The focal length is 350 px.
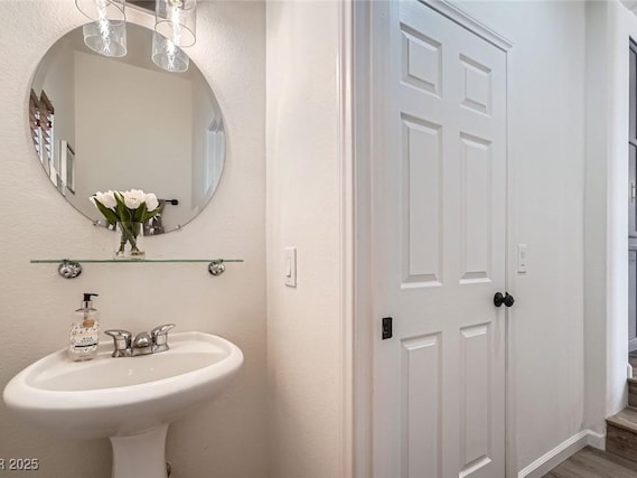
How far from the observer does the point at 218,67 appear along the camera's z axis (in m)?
1.45

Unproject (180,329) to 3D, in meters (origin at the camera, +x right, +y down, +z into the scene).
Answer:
(-0.53, 0.35, 1.37)

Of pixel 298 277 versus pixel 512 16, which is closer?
pixel 298 277

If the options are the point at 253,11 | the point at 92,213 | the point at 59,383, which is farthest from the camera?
the point at 253,11

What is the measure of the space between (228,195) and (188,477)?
3.67 ft

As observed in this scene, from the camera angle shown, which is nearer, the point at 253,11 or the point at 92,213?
the point at 92,213

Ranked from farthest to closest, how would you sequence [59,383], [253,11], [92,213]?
[253,11]
[92,213]
[59,383]

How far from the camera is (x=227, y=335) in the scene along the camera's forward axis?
1.45 meters

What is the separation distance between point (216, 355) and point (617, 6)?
9.30ft

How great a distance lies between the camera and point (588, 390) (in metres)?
1.91

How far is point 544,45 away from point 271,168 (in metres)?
1.54

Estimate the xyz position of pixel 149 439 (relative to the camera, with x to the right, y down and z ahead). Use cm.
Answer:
(-52, 62, 110)

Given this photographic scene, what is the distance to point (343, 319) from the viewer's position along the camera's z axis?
3.37 feet

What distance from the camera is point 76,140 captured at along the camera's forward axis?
1.23 meters

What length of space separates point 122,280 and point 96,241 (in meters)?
0.16

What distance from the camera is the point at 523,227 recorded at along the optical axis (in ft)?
5.23

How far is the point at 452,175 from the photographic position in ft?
4.27

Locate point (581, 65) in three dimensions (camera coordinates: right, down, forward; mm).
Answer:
(1532, -1009, 1951)

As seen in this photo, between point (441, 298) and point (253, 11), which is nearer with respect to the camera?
point (441, 298)

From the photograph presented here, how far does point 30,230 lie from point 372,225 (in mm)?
1073

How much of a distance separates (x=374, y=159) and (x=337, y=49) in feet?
1.16

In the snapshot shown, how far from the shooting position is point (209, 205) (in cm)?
143

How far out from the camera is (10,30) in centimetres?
112
